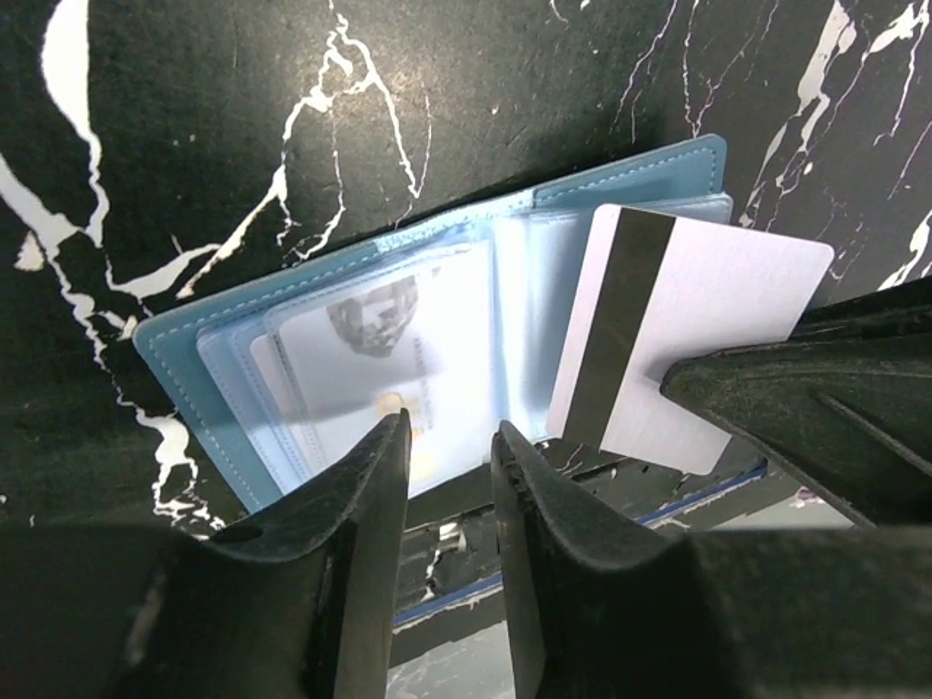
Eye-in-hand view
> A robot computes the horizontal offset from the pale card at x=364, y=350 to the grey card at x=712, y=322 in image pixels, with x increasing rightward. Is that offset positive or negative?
positive
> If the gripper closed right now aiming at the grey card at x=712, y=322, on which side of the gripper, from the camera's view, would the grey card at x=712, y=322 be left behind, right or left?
right
